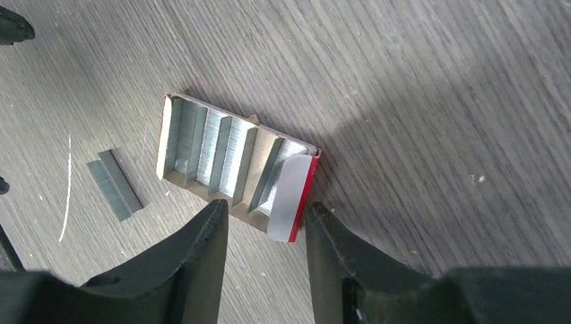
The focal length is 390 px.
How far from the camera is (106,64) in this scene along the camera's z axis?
18.5cm

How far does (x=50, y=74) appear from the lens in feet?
0.675

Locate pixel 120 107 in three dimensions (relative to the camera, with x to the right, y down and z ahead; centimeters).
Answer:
(-8.1, -2.7, 18.8)

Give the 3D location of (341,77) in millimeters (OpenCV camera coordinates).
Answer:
(19, -29, 136)

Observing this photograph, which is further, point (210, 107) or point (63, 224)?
point (63, 224)

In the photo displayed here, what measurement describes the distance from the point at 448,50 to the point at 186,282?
100 mm

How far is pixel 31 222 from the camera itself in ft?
0.838

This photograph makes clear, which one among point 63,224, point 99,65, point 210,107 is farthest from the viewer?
point 63,224

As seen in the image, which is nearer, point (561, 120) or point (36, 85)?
point (561, 120)

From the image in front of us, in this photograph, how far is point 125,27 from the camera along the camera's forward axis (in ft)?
0.568

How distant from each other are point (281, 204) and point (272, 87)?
45mm

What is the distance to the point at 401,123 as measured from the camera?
0.131 meters

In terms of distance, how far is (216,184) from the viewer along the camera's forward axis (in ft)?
0.596

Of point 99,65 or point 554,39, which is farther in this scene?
point 99,65

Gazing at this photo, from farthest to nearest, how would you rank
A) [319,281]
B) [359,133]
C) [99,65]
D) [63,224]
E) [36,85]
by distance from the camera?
[63,224] → [36,85] → [99,65] → [359,133] → [319,281]

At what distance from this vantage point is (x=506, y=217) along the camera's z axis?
0.125 meters

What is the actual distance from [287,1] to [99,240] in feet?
0.577

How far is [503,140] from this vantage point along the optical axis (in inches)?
4.70

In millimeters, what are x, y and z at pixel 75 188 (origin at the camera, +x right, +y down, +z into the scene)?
(-123, 15, 223)

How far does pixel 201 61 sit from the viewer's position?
16.0cm

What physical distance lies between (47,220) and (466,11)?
0.854ft

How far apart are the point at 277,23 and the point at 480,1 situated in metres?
0.066

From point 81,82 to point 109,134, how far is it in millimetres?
31
